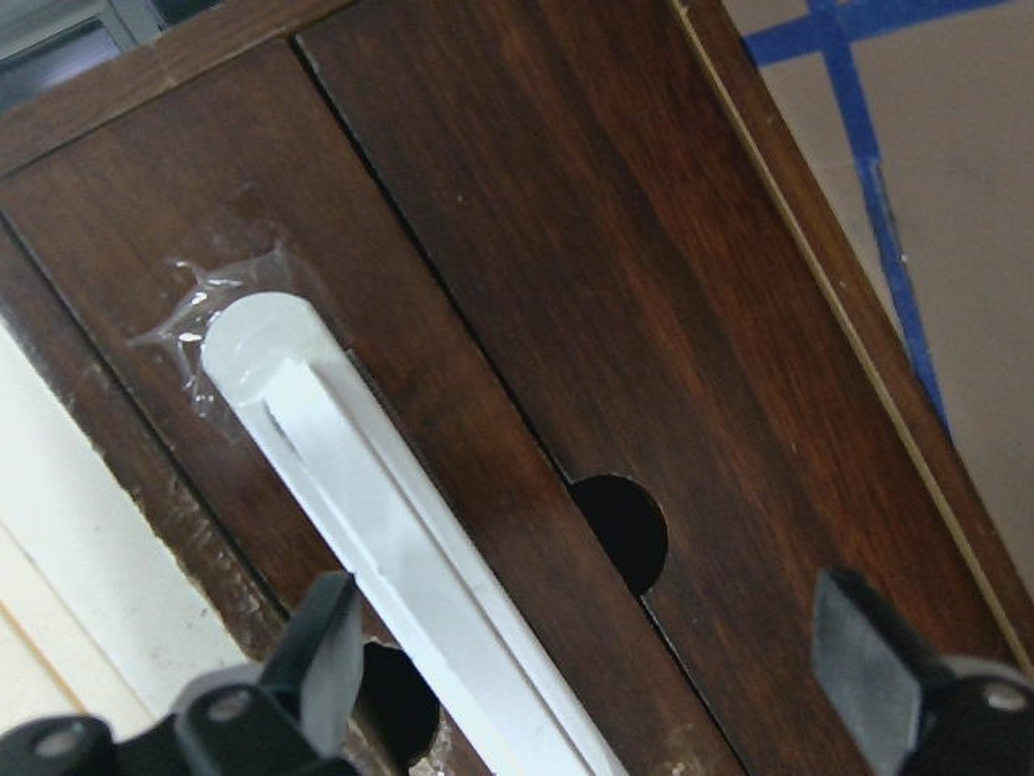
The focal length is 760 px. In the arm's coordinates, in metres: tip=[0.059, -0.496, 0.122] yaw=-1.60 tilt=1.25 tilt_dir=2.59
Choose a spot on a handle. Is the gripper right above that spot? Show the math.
Handle: pixel (374, 518)
Where the gripper would land: (1026, 259)
Error right in the image ≈ -0.035 m
Error up in the image ≈ -0.002 m
Image right, in the arm's axes = (cos(yaw), sin(yaw)) = (cos(-1.60), sin(-1.60)) = (-0.029, -1.000)
Image up, in the arm's axes = (-sin(yaw), cos(yaw)) = (1.000, -0.029)
Move = error right × image right + error up × image up = -0.035 × (-0.029, -1.000) + (-0.002) × (1.000, -0.029) = (-0.001, 0.035) m
Target = tip + move = (0.059, -0.496) + (-0.001, 0.035) = (0.058, -0.461) m
Distance to move = √((-0.001)² + 0.035²) = 0.035 m
Lined up (within 0.02 m)? 0.035 ≥ 0.02, so no
